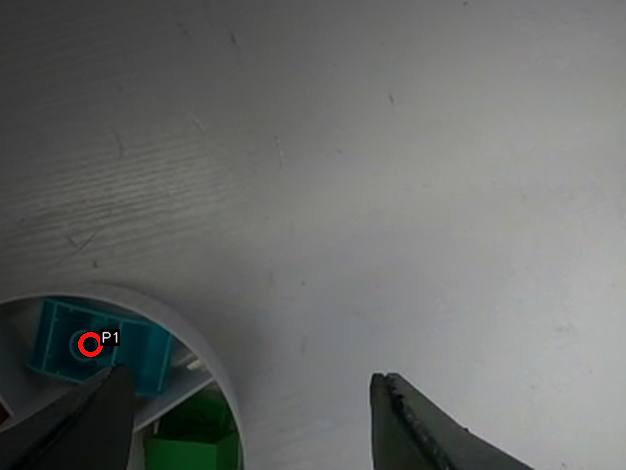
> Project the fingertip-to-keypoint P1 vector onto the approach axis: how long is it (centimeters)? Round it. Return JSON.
{"result_cm": 10}
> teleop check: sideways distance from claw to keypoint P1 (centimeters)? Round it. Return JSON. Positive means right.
{"right_cm": -8}
